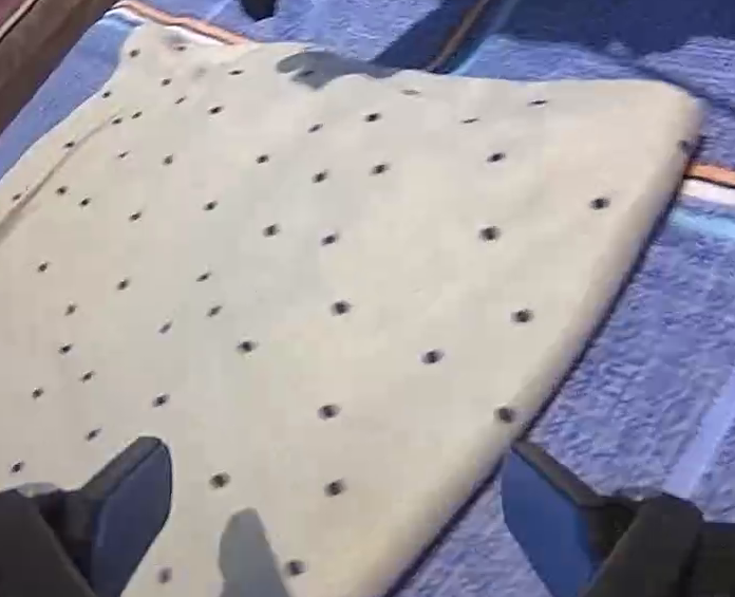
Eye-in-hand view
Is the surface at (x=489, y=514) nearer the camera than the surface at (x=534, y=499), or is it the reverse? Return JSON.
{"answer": "surface at (x=534, y=499)"}
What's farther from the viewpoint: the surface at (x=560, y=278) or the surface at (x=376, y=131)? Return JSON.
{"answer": "surface at (x=376, y=131)"}
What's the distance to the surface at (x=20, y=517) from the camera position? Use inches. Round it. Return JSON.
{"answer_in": 3}
